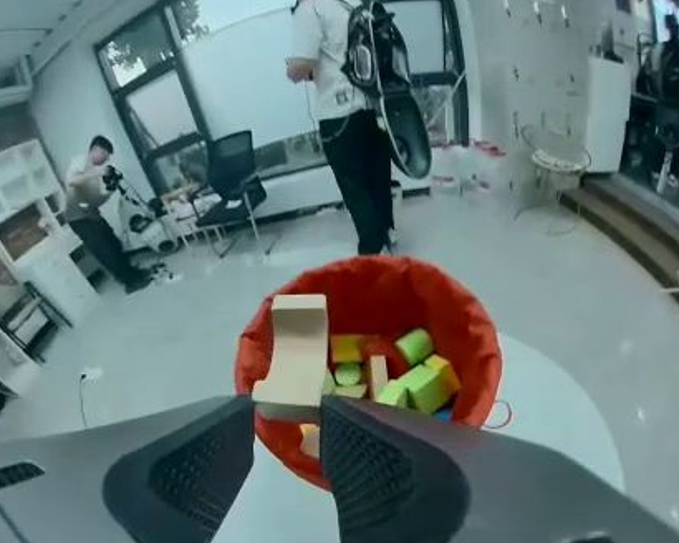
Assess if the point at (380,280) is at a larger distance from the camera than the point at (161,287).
no
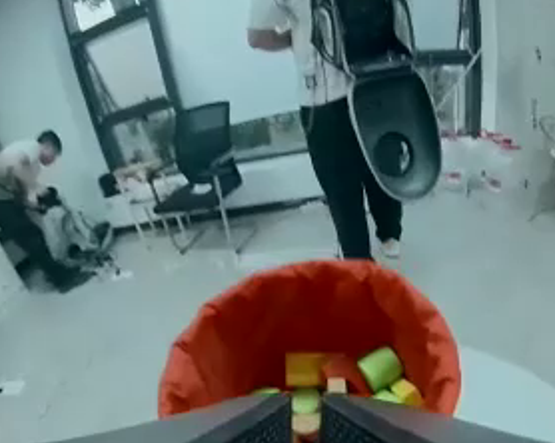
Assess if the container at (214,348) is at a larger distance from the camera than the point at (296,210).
no
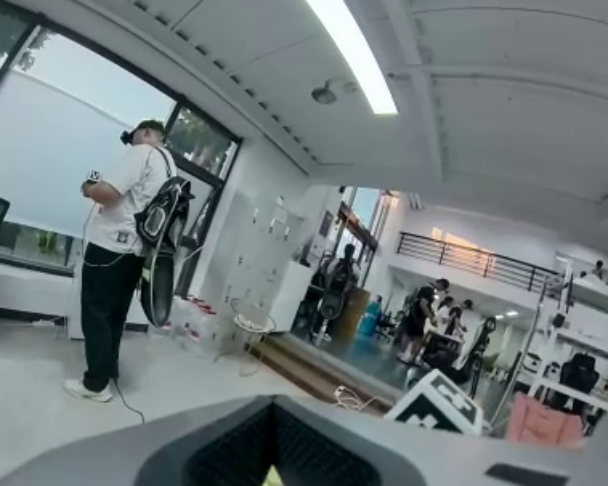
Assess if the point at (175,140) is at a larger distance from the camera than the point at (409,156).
no
